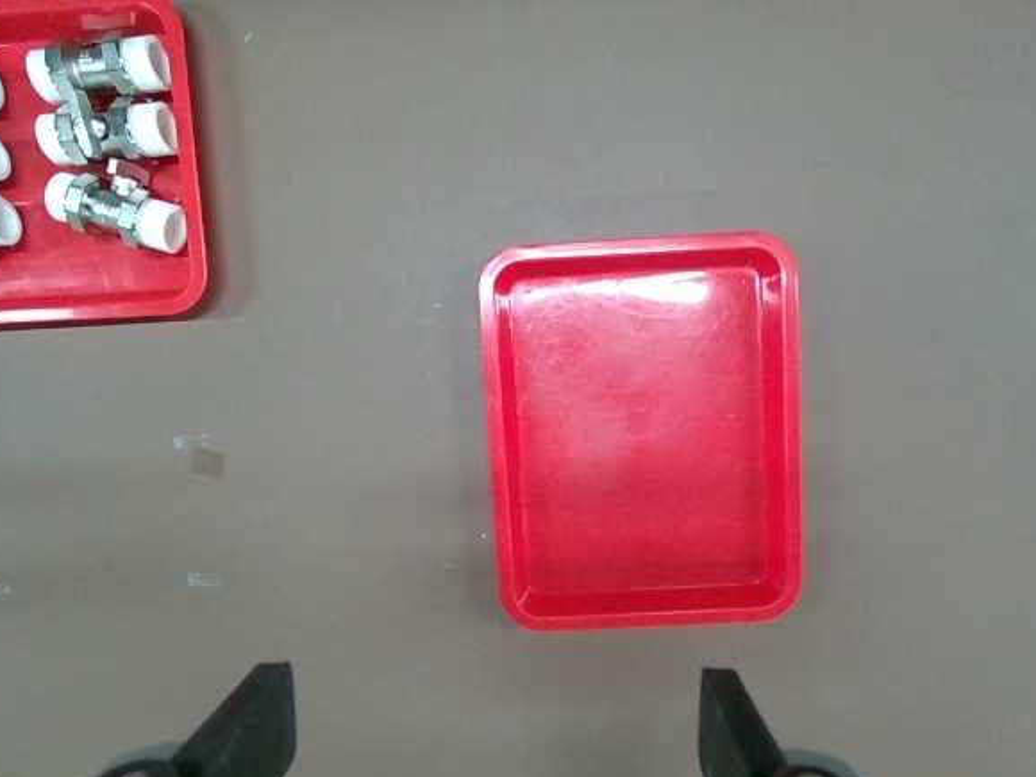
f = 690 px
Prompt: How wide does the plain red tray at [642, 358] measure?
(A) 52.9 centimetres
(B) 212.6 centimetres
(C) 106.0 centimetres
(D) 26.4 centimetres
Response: (D)

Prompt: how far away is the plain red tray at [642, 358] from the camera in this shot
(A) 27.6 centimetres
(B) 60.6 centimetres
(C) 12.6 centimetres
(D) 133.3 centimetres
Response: (B)

